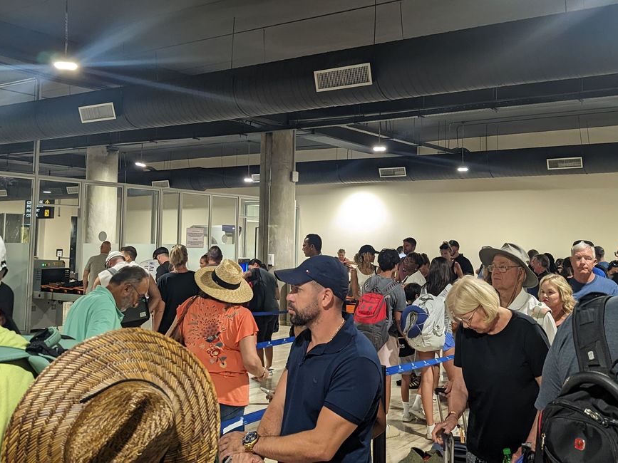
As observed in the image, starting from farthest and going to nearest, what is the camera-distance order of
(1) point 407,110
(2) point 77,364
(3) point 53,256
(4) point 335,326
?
(3) point 53,256
(1) point 407,110
(4) point 335,326
(2) point 77,364

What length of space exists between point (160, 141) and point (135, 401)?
14568 mm

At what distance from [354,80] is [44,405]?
5992mm

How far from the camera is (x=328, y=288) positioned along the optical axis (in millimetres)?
2553

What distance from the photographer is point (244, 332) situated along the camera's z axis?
3.84 meters

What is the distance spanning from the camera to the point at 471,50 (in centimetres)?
592

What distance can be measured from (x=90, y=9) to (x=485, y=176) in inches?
358

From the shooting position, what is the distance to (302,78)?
7091mm

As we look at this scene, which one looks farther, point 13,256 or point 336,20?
point 13,256

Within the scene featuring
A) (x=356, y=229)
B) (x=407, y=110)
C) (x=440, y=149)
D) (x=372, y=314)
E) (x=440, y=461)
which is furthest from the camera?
(x=356, y=229)

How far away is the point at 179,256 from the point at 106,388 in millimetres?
5873

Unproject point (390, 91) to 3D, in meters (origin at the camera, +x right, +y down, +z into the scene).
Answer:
(0.87, -1.49, 6.64)

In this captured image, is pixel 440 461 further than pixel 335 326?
Yes

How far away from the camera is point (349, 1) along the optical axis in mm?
6966

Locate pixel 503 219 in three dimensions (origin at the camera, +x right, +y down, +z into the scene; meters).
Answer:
(4.82, -0.31, 15.42)

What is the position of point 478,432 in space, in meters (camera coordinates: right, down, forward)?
(0.78, 0.92, 2.86)

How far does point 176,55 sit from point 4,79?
3.88m

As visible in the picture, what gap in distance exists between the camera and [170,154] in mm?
20023

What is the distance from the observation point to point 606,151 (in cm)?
1163

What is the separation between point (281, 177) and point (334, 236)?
229 inches

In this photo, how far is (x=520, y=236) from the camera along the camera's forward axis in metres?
15.2

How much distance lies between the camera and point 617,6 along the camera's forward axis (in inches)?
202

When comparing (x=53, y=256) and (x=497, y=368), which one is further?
(x=53, y=256)
